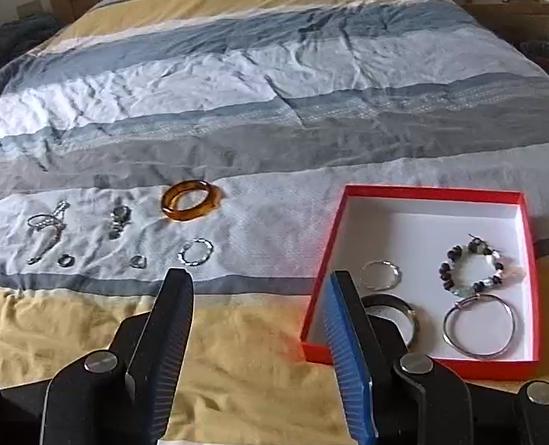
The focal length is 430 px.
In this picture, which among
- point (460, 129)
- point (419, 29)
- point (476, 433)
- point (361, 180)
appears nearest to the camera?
point (476, 433)

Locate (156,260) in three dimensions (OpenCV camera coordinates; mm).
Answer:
(-139, 47, 497)

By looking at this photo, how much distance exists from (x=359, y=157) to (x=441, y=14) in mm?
783

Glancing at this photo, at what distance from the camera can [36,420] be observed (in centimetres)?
6.5

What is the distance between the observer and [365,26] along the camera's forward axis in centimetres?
107.5

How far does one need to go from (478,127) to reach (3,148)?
0.958 metres

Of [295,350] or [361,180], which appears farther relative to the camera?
[361,180]

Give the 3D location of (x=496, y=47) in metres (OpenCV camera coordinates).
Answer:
(0.513, -0.383, 0.830)

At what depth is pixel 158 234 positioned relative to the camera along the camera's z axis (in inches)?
20.92

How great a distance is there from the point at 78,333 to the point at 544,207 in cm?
54.7

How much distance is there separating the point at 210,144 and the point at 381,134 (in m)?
0.271

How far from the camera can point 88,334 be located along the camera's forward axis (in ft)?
1.382

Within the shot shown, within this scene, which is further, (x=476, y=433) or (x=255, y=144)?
(x=255, y=144)

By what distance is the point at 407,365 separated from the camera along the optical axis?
0.265 feet

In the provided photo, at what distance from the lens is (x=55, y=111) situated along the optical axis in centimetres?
94.1

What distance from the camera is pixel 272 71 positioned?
2.921 feet

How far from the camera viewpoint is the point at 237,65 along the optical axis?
0.968 metres

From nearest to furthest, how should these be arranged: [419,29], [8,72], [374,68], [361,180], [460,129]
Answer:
[361,180]
[460,129]
[374,68]
[419,29]
[8,72]

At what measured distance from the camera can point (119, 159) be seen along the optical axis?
2.279 ft

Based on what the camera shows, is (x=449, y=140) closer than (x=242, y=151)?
Yes

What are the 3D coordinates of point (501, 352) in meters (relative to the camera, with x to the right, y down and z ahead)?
(0.202, 0.121, 0.334)

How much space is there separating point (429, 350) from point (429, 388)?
31.4 centimetres

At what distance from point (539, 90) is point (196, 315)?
690 mm
